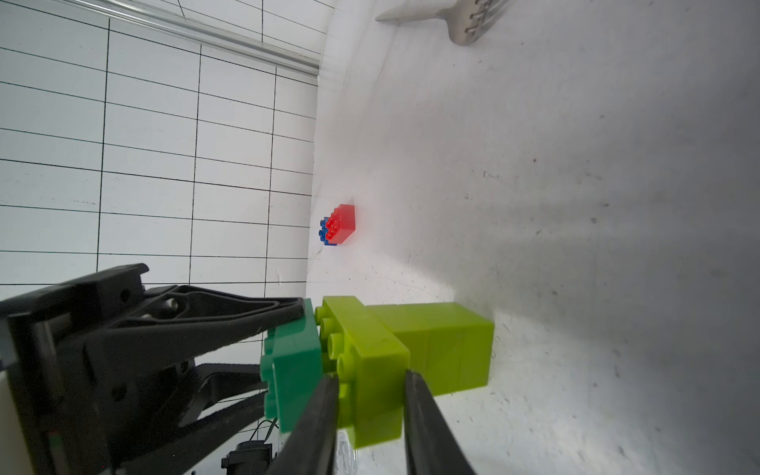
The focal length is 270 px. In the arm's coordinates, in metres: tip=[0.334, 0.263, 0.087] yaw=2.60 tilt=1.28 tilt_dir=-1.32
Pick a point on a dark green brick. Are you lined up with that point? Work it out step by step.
Dark green brick: pixel (291, 362)
Where the gripper would land if it went straight down: (371, 389)
Gap right in the picture ≈ -0.020 m
Gap up in the picture ≈ 0.006 m
Picture right, in the arm's axes = (cos(yaw), sin(yaw)) = (cos(2.60), sin(2.60)) = (-0.857, 0.516)
Picture up, in the arm's axes = (-sin(yaw), cos(yaw)) = (-0.516, -0.857)
Move = gap right * picture right + gap up * picture up = -0.020 * (-0.857, 0.516) + 0.006 * (-0.516, -0.857) = (0.014, -0.015) m
Target = tip + move = (0.334, 0.263) + (0.014, -0.015) = (0.348, 0.248) m
Distance to move = sqrt(0.014^2 + (-0.015)^2) = 0.021 m
Lined up (within 0.02 m)? 0.021 >= 0.02, so no
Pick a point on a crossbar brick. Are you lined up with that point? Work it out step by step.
Crossbar brick: pixel (372, 369)
Where the gripper would land if it went straight down: (371, 389)
Gap right in the picture ≈ 0.008 m
Gap up in the picture ≈ 0.007 m
Picture right, in the arm's axes = (cos(yaw), sin(yaw)) = (cos(2.60), sin(2.60)) = (-0.857, 0.516)
Picture up, in the arm's axes = (-sin(yaw), cos(yaw)) = (-0.516, -0.857)
Move = gap right * picture right + gap up * picture up = 0.008 * (-0.857, 0.516) + 0.007 * (-0.516, -0.857) = (-0.010, -0.002) m
Target = tip + move = (0.334, 0.263) + (-0.010, -0.002) = (0.324, 0.261) m
Distance to move = sqrt((-0.010)^2 + (-0.002)^2) = 0.010 m
Lined up (within 0.02 m)? 0.010 < 0.02, so yes
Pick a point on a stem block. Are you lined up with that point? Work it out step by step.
Stem block: pixel (448, 345)
Where the gripper would land if it went straight down: (371, 389)
Gap right in the picture ≈ -0.012 m (measured parallel to the ground, though from here the point appears right of the landing spot)
Gap up in the picture ≈ 0.012 m
Picture right, in the arm's axes = (cos(yaw), sin(yaw)) = (cos(2.60), sin(2.60)) = (-0.857, 0.516)
Picture up, in the arm's axes = (-sin(yaw), cos(yaw)) = (-0.516, -0.857)
Move = gap right * picture right + gap up * picture up = -0.012 * (-0.857, 0.516) + 0.012 * (-0.516, -0.857) = (0.004, -0.016) m
Target = tip + move = (0.334, 0.263) + (0.004, -0.016) = (0.338, 0.247) m
Distance to move = sqrt(0.004^2 + (-0.016)^2) = 0.016 m
Lined up (within 0.02 m)? 0.016 < 0.02, so yes
